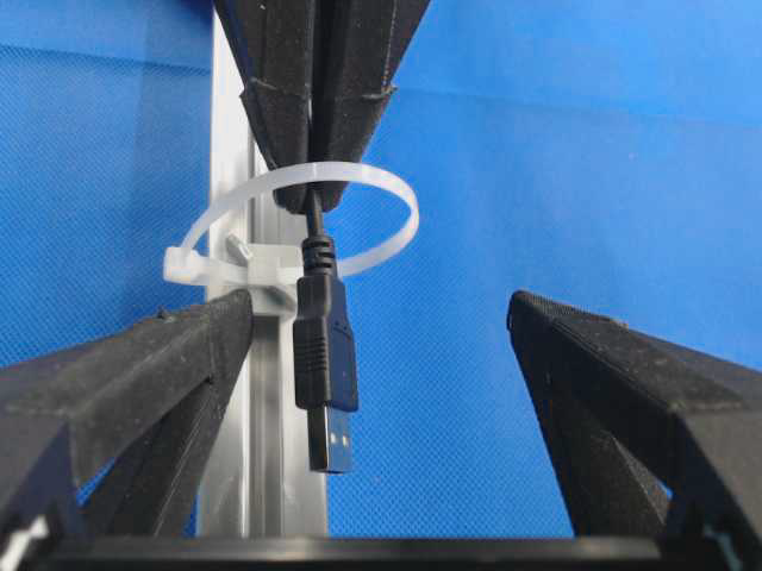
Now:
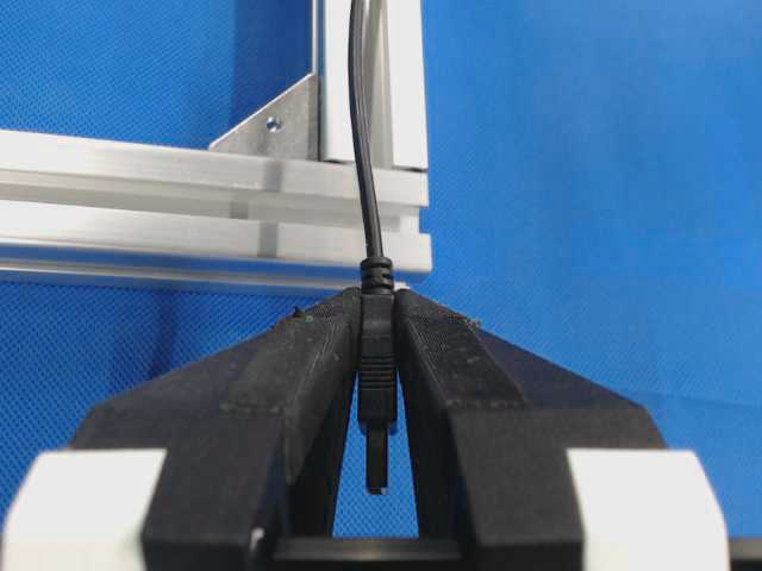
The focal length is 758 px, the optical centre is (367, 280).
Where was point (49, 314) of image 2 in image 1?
out of view
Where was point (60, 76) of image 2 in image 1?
out of view
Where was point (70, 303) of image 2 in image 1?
out of view
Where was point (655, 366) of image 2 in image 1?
out of view
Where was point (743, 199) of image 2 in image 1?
out of view
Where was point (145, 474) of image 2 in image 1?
out of view
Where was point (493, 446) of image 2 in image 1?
on the gripper
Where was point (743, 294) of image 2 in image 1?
out of view
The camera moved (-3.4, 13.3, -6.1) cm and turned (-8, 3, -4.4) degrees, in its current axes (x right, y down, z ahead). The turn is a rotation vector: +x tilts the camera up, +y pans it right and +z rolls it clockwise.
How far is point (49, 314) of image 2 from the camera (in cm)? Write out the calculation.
In image 1: out of view, so can't triangulate
Depth ≈ 18.9 cm
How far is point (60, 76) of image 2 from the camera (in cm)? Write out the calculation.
In image 1: out of view, so can't triangulate
Depth ≈ 21.1 cm
